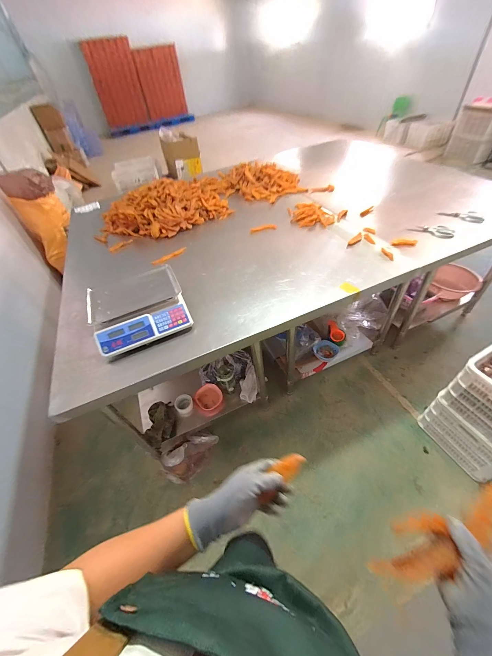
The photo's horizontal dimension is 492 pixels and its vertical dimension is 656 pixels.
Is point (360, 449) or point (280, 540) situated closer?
point (280, 540)

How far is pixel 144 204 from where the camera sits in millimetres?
1489

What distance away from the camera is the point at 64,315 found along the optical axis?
106.4cm

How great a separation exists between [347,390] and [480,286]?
1.08 m

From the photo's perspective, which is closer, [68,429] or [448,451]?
[448,451]

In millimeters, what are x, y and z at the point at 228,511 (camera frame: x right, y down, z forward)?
(-25, 269, 382)

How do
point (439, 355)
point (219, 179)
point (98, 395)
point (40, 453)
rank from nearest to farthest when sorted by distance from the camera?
1. point (98, 395)
2. point (40, 453)
3. point (439, 355)
4. point (219, 179)

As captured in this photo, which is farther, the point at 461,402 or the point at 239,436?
the point at 239,436

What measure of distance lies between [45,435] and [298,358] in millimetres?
1494

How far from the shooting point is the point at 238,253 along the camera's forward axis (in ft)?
4.27

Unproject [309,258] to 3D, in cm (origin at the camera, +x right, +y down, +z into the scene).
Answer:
(29.1, -32.0, 120.0)

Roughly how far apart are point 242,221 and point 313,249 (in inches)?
19.59

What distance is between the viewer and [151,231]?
1445 millimetres

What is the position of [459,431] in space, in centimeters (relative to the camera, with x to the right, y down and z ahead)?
(97.8, 47.3, 119.1)

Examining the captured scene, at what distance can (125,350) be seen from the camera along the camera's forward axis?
2.968 ft

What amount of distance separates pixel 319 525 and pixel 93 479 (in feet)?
3.84

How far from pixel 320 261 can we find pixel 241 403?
83.9 cm

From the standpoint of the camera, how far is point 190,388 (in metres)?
1.46

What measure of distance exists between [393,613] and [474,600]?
38.76 inches

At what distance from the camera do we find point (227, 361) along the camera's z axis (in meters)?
1.52

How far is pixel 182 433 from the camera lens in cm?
132.7

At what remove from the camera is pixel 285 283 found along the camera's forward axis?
3.614 feet

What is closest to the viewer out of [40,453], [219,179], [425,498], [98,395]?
[98,395]
